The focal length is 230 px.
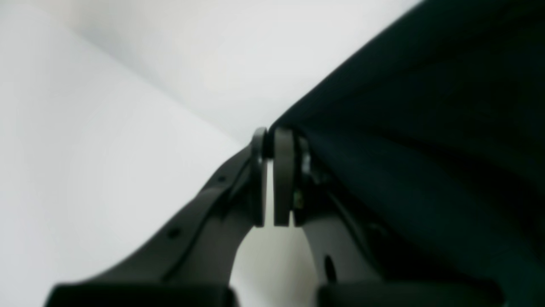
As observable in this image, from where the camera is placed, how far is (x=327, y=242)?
79mm

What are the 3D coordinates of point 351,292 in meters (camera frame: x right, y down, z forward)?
(0.013, 0.023, 0.040)

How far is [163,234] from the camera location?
62 mm

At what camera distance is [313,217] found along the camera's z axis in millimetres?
89

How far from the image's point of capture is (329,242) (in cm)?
7.7

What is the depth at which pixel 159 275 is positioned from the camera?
50 millimetres

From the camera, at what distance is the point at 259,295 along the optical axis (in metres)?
0.593

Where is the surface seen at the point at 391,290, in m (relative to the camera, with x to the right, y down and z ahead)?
(0.020, 0.023, 0.039)

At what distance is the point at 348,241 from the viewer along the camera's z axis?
0.211 ft

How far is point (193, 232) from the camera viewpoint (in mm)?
62

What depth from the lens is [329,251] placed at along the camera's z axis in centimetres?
7.8
